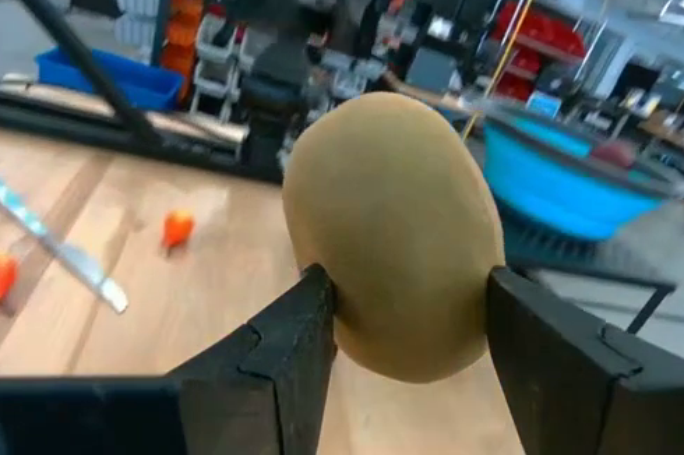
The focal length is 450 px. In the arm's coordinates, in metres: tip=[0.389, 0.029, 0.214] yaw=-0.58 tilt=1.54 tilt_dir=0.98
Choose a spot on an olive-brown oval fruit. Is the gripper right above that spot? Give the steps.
Olive-brown oval fruit: pixel (391, 233)
Spot straight below the gripper: (405, 284)
Gap right in the picture ~ -0.009 m
Gap up in the picture ~ -0.007 m, after correcting for the viewing angle (in raw pixels, the point is above the landing spot)
Picture right, in the arm's axes = (cos(yaw), sin(yaw)) = (cos(-0.58), sin(-0.58)) = (0.836, -0.548)
Picture up, in the arm's axes = (-sin(yaw), cos(yaw)) = (0.548, 0.836)
Move = gap right * picture right + gap up * picture up = -0.009 * (0.836, -0.548) + (-0.007) * (0.548, 0.836) = (-0.011, -0.001) m
Goal = tip + move = (0.389, 0.029) + (-0.011, -0.001) = (0.378, 0.028) m
Distance to move = sqrt((-0.011)**2 + (-0.001)**2) = 0.011 m
Lined up (within 0.02 m)? 0.011 < 0.02, so yes
